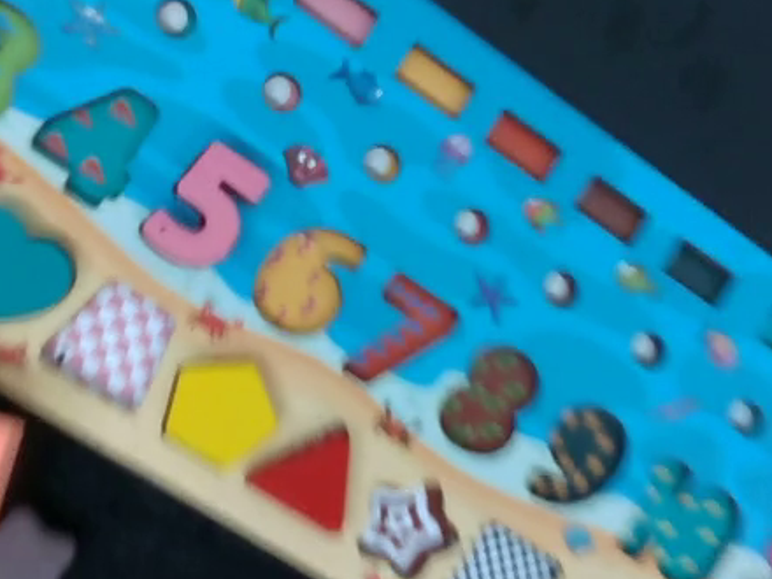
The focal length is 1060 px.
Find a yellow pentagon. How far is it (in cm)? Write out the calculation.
Location: (220, 414)
Edge pixels: (167, 413), (274, 413)
Size in the image = 274 - 167 = 107 px
True size ≈ 3.6 cm
Distance = focal length * true size / size in the image = 1060 * 3.6 / 107 = 35.7 cm
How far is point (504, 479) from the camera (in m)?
0.379
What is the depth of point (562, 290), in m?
0.382
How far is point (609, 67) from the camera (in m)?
0.385
